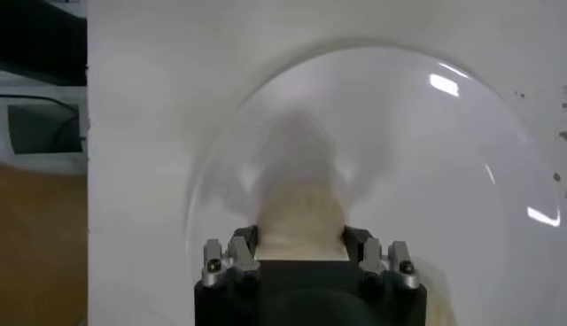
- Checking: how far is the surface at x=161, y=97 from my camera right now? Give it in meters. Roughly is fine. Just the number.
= 0.25
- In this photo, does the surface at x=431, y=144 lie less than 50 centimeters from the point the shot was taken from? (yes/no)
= Yes.
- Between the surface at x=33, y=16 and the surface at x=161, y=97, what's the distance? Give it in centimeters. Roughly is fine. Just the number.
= 58
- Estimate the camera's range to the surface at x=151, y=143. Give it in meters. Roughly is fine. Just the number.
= 0.25
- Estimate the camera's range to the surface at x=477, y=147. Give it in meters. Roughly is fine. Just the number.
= 0.26
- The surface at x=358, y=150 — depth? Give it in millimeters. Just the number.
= 256
